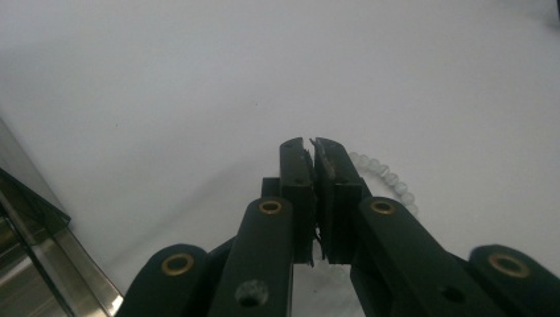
**Question:** Pixel (478,157): less than 3 inches from camera? True or false?
**Answer:** false

**Question:** Pixel (188,107): less than 15 inches from camera? True or false?
**Answer:** true

**Question:** Pixel (148,196): less than 10 inches from camera? True or false?
**Answer:** true

**Question:** Pixel (329,85): less than 3.1 inches from camera? True or false?
**Answer:** false

**Question:** Pixel (497,164): less than 10 inches from camera? True or false?
**Answer:** true

**Question:** Pixel (468,235): less than 3 inches from camera? True or false?
**Answer:** false

**Question:** From this vantage point, how far off is pixel (276,44), in inches? No need to be exact.
**Answer:** 8 inches

